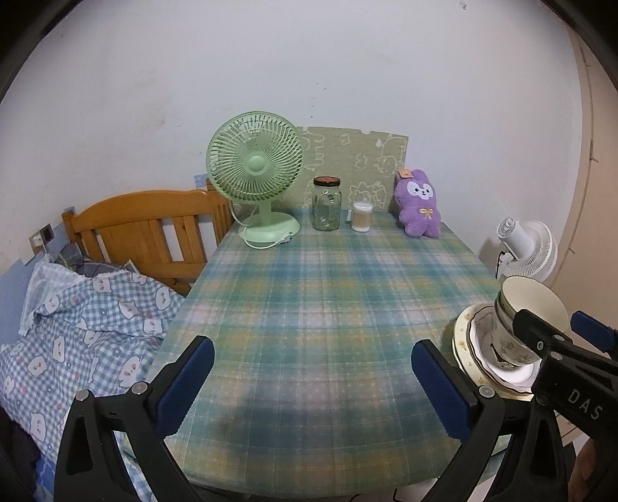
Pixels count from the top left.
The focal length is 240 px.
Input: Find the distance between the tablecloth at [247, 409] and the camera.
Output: 245 mm.
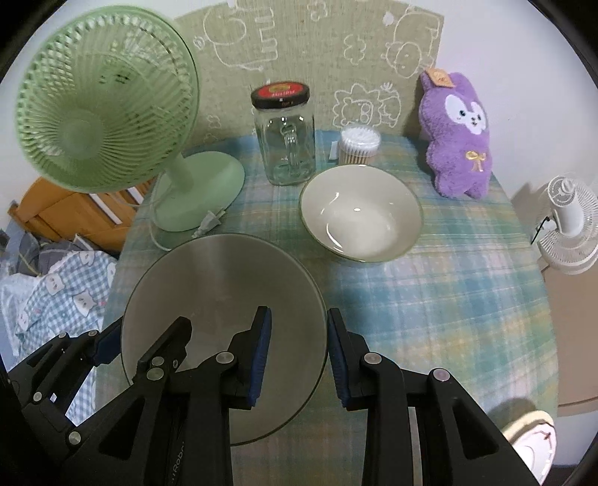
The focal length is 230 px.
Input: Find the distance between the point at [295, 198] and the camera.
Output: 318 mm.
